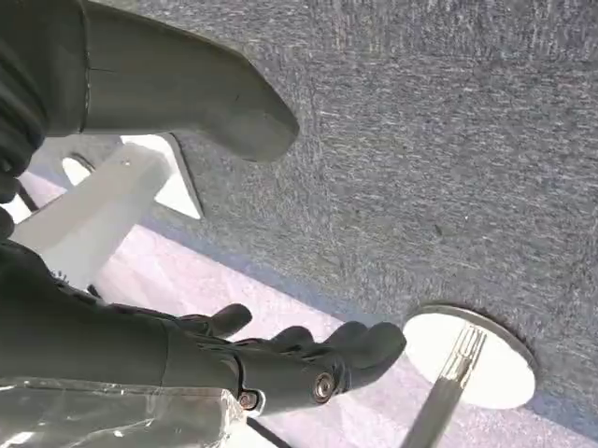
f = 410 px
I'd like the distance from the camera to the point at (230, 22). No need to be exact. Approximately 81 cm
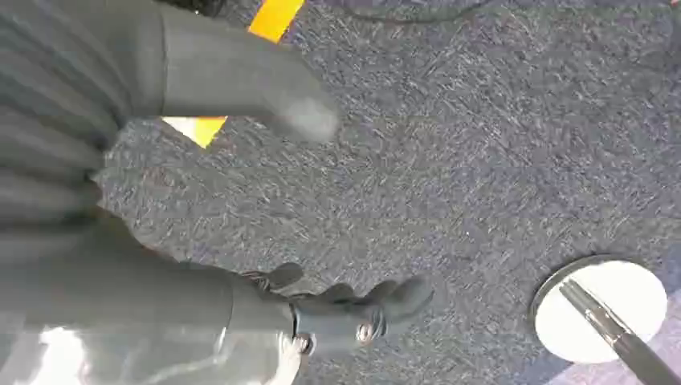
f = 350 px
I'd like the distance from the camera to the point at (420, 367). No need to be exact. Approximately 105 cm
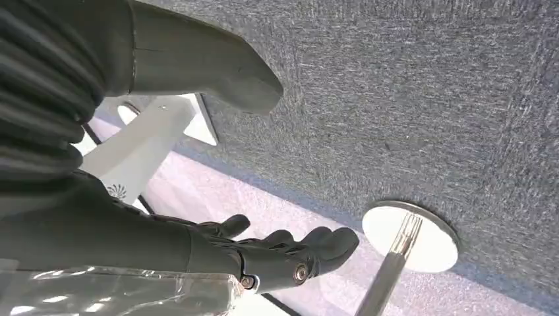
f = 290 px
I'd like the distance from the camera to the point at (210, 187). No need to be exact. Approximately 180 cm
